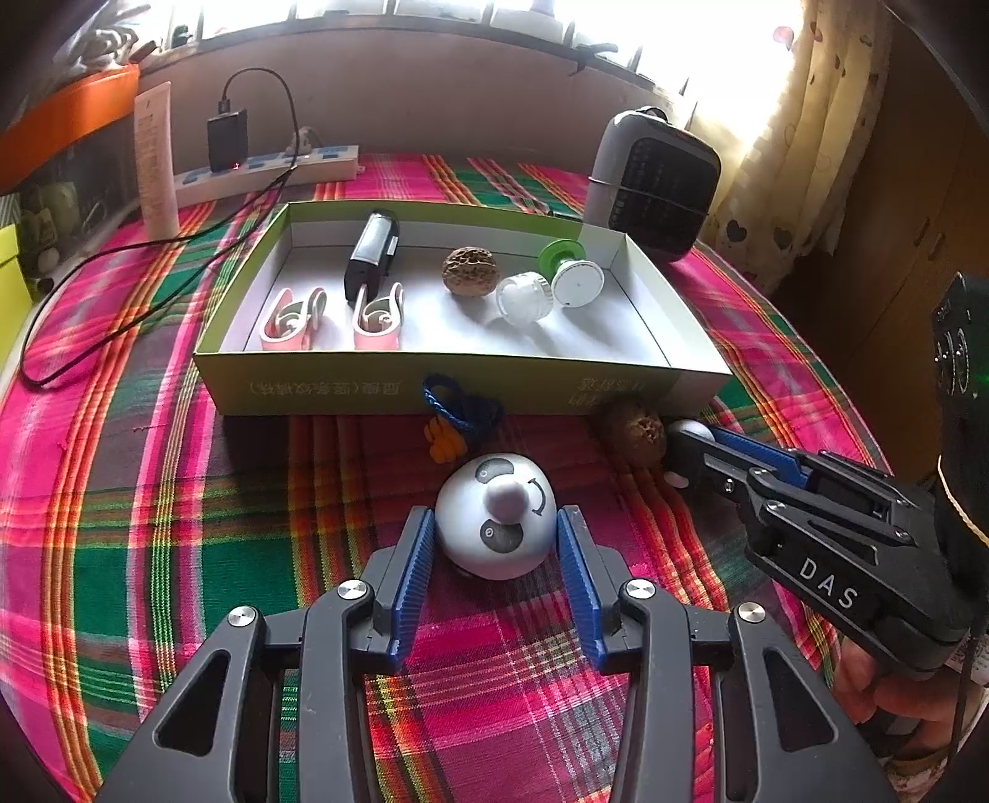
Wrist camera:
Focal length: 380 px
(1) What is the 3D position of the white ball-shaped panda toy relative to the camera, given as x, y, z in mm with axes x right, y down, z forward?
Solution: [0, 26, 111]
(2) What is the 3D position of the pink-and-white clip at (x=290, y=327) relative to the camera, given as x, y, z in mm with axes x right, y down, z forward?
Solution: [-89, -40, 146]
